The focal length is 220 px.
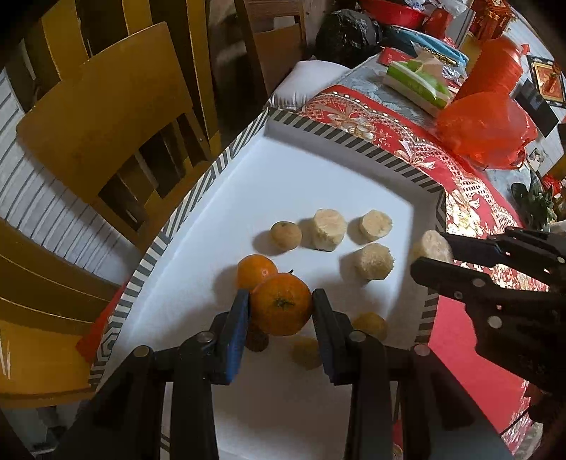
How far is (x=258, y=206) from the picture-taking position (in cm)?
20.4

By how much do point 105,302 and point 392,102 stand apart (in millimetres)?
965

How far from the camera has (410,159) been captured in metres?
0.265

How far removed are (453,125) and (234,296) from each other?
0.433 meters

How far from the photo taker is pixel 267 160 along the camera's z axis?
0.756 feet

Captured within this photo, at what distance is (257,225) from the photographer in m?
0.196

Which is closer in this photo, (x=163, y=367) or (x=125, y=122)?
(x=163, y=367)

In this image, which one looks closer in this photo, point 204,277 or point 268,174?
point 204,277

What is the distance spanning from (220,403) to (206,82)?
2.557 ft

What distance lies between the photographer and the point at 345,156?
0.233 meters

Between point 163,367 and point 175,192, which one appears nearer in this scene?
point 163,367

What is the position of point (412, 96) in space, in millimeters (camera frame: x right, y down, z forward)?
(287, -300, 353)

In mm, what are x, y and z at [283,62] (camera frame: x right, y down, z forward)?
(4, -614, 624)

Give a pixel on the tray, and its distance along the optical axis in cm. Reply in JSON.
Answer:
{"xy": [208, 184], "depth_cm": 18.5}

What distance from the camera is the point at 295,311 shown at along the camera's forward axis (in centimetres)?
10.2

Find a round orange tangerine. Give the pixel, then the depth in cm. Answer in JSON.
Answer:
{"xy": [281, 304], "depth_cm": 10.2}

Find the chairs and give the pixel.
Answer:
(105, 106)

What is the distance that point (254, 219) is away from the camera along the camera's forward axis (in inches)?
7.80

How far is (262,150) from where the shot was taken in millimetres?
237

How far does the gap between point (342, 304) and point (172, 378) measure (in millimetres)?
143
